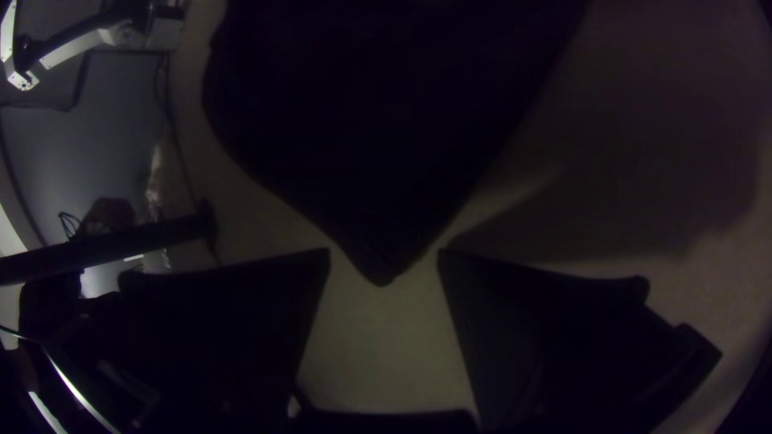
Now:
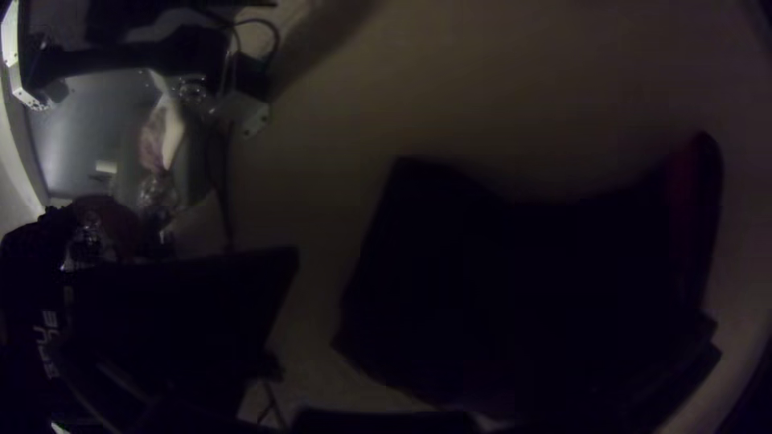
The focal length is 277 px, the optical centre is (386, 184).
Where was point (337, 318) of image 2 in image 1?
[222, 80]
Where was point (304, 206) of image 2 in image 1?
[202, 38]
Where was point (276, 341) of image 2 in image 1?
[203, 177]
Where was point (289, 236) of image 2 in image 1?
[197, 66]
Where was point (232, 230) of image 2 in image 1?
[174, 122]
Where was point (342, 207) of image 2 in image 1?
[218, 9]
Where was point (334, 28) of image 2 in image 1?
out of view
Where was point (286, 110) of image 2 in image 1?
[191, 11]
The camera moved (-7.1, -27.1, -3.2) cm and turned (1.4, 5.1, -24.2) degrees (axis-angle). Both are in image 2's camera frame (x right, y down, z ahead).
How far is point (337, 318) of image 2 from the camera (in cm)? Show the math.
Match in image 1: (222, 80)
Lens distortion: too large to triangulate
Depth by eye ≈ 23.1 cm
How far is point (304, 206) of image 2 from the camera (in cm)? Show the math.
Match in image 1: (202, 38)
Lens distortion: too large to triangulate
Depth by eye ≈ 26.2 cm
